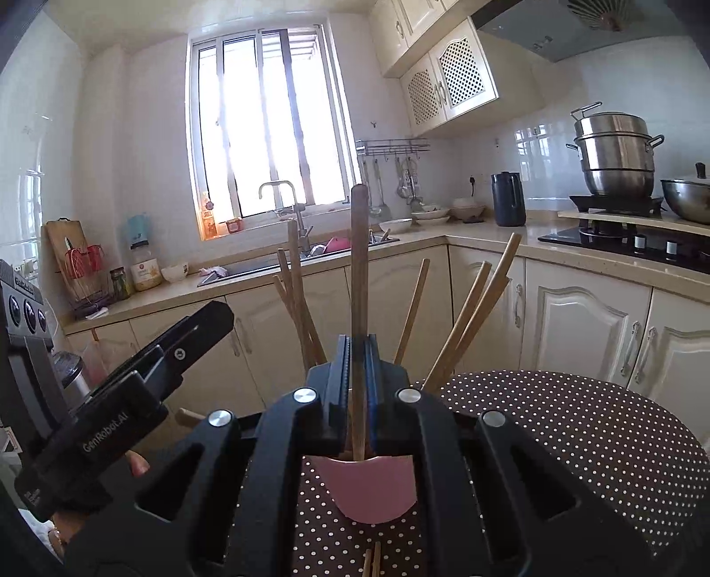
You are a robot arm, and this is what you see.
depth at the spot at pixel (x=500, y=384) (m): 0.31
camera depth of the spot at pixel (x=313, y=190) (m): 1.51
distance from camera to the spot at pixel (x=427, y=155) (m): 1.53
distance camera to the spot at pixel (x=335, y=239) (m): 1.20
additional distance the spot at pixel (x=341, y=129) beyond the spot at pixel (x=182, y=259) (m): 0.22
